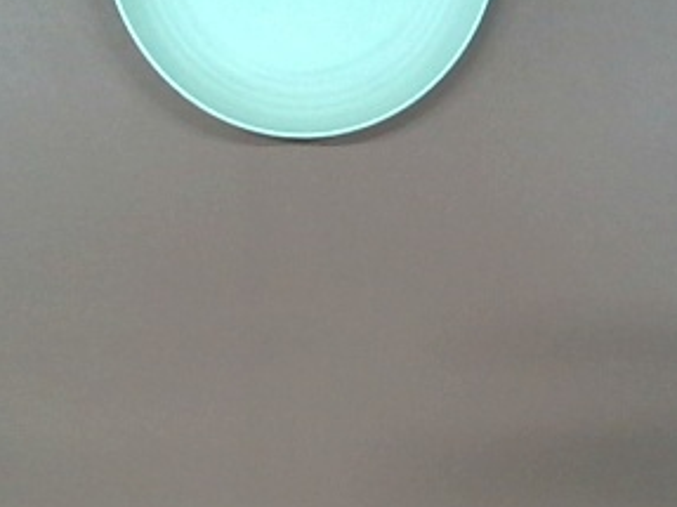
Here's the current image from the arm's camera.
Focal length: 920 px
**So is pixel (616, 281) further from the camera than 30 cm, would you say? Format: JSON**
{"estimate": true}

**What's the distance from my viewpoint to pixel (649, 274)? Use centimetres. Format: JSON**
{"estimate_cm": 59.0}

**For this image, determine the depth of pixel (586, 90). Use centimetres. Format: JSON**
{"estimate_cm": 57.2}

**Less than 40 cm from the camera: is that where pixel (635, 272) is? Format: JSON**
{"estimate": false}

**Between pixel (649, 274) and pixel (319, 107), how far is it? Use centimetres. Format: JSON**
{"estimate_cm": 23.7}

